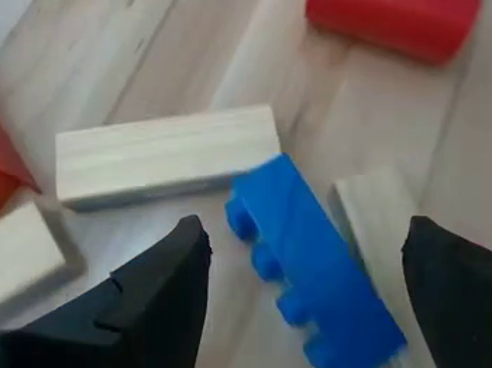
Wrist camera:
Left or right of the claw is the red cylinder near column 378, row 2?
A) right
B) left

A

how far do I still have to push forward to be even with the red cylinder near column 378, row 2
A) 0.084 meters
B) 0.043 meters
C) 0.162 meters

A

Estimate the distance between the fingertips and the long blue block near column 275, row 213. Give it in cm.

2.4 centimeters.

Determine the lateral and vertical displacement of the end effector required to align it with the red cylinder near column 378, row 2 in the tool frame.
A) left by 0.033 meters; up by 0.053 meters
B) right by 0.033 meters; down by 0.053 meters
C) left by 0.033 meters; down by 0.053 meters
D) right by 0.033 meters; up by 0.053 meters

D

